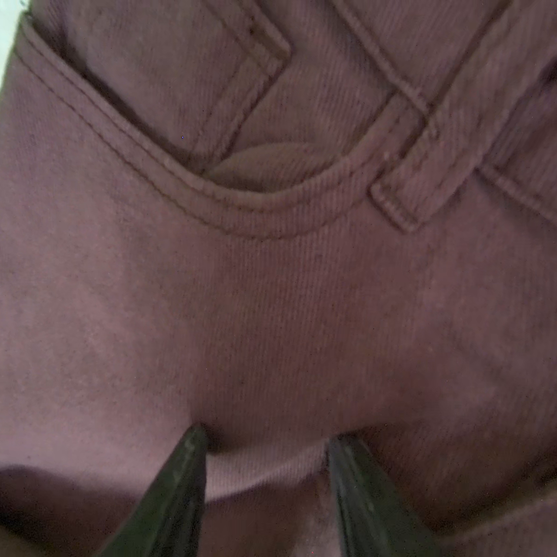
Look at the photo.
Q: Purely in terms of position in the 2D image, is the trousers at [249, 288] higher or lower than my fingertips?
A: In the 2D image, the trousers at [249, 288] appears higher than the fingertips.
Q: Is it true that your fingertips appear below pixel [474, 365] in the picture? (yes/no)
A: Yes.
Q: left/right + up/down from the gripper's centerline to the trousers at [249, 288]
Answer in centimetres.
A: Go 0.5 cm to the left and 4.1 cm up.
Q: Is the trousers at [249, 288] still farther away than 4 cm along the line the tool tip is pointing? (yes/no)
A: No.
